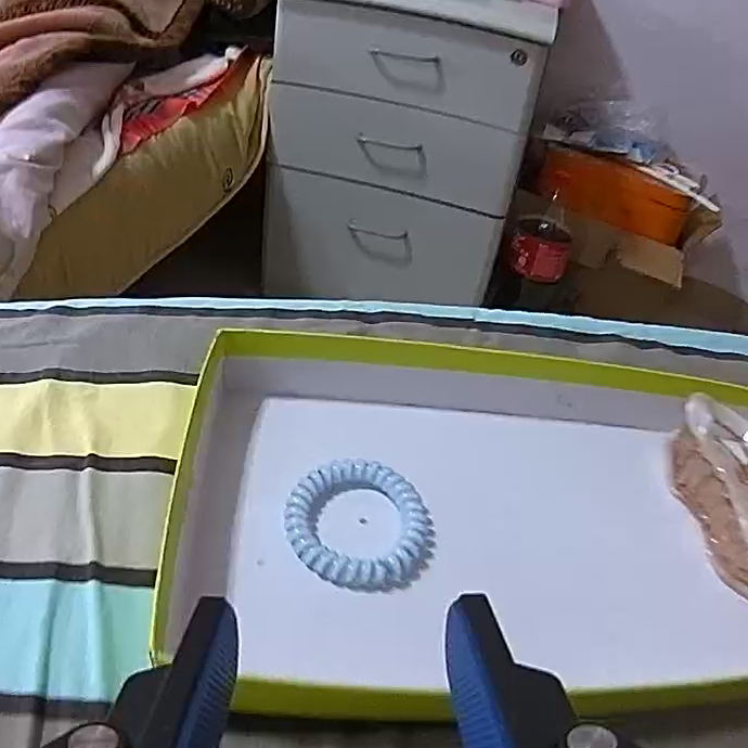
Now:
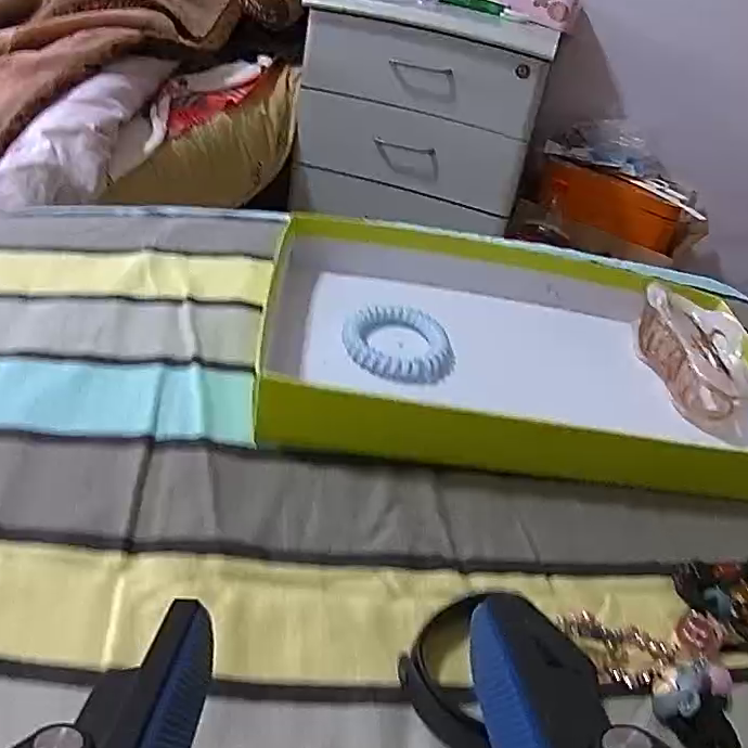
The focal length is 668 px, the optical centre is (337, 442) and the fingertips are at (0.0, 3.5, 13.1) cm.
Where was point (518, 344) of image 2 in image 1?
[518, 492]
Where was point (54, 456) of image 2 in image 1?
out of view
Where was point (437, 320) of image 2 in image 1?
[412, 484]
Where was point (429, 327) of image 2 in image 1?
[402, 495]
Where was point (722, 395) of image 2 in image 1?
out of view
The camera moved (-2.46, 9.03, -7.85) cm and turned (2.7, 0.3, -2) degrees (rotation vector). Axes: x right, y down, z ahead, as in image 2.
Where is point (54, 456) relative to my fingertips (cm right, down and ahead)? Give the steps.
In image 1: out of view, so can't triangulate
Depth ≈ 24.8 cm
Right of the camera ≈ -11.2 cm
Down from the camera ≈ 0.6 cm
Offset = (right, down, depth) - fingertips = (-11.2, 0.6, 24.8) - (0.0, 3.5, 13.1) = (-11.2, -2.9, 11.7) cm
Between the fingers? no
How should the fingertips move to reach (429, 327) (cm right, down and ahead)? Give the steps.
In image 1: (402, 495)
Lens distortion: small
With the camera's turn undone = (402, 495) rotated by (-2.7, -0.3, 2) degrees = (396, 529)
Shift in y = 529 - 327 = 202 px
Pixels from centre = 529 - 442 = 87 px
Depth = (focal length × move down - pixels from centre × move ahead) / shift = (668 × 9.03 - 87 × (-7.85)) / 202 = (6032.04 - (-682.95)) / 202 = 6714.99 / 202 = 33.2 cm
Right of the camera = (x - centre x) × depth / focal length = (429 - 337) × 33.2 / 668 = 4.6 cm
Down from the camera = (y - centre y) × depth / focal length = (327 - 442) × 33.2 / 668 = -5.7 cm
Offset = (right, down, depth) - fingertips = (4.6, -5.7, 33.2) - (0.0, 3.5, 13.1) = (4.6, -9.2, 20.1) cm
Between the fingers? no
